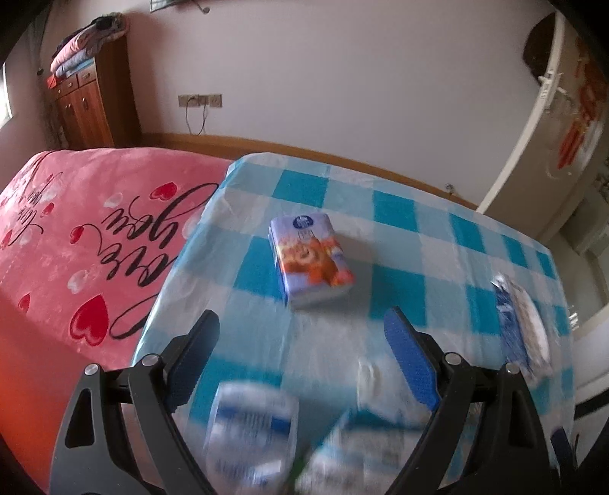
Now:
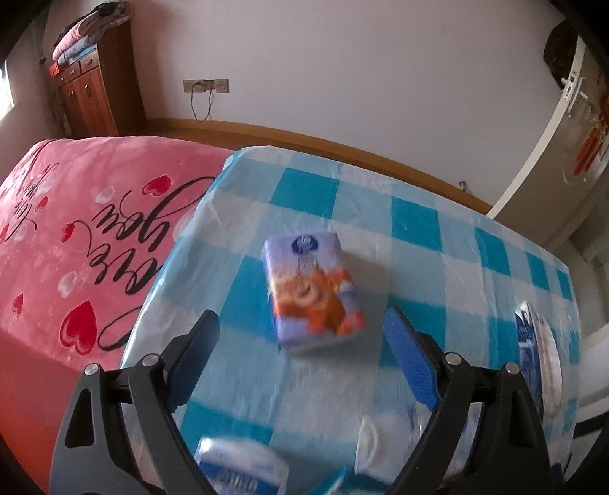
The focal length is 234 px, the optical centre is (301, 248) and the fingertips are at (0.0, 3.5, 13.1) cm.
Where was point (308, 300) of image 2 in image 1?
[308, 260]
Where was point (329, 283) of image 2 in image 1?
[323, 248]
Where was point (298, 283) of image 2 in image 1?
[299, 248]
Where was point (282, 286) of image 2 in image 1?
[287, 251]
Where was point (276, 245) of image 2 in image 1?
[281, 223]
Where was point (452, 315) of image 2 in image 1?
[430, 281]
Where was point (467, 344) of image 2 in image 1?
[447, 306]
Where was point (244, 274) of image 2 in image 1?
[253, 250]
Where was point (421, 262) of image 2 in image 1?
[400, 240]
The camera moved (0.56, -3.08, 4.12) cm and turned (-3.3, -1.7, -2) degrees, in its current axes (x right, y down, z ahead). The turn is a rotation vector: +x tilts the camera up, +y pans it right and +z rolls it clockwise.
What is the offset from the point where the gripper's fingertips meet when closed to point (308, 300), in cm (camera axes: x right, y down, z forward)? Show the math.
Match in image 1: (308, 260)
Lens distortion: small
Without the rotation = (308, 260) rotated by (3.3, 1.7, 2) degrees = (315, 247)
Disparity in y = 247 - 300 = -53 px
Pixels from centre = 247 - 248 = -1 px
Depth = (focal length × move down - pixels from centre × move ahead) / disparity = (234 × (-3.08) - (-1) × 4.12) / (-53) = (-720.72 - (-4.12)) / (-53) = -716.6 / (-53) = 13.5 cm
Right of the camera = (x - centre x) × depth / focal length = (308 - 301) × 13.5 / 234 = 0.4 cm
Down from the camera = (y - centre y) × depth / focal length = (300 - 248) × 13.5 / 234 = 3.0 cm
Offset = (right, down, depth) - fingertips = (0.4, 3.0, 13.5) - (0.0, 3.5, 13.1) = (0.4, -0.5, 0.4) cm
Between the fingers? maybe
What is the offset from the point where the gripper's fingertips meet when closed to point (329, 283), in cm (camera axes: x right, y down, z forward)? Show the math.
Match in image 1: (323, 248)
Lens distortion: small
Without the rotation = (323, 248) rotated by (3.3, 1.7, 2) degrees = (330, 235)
Disparity in y = 235 - 283 = -48 px
Pixels from centre = 235 - 248 = -13 px
Depth = (focal length × move down - pixels from centre × move ahead) / disparity = (234 × (-3.08) - (-13) × 4.12) / (-48) = (-720.72 - (-53.56)) / (-48) = -667.16 / (-48) = 13.9 cm
Right of the camera = (x - centre x) × depth / focal length = (329 - 301) × 13.9 / 234 = 1.7 cm
Down from the camera = (y - centre y) × depth / focal length = (283 - 248) × 13.9 / 234 = 2.1 cm
Offset = (right, down, depth) - fingertips = (1.7, 2.1, 13.9) - (0.0, 3.5, 13.1) = (1.7, -1.4, 0.8) cm
Between the fingers? maybe
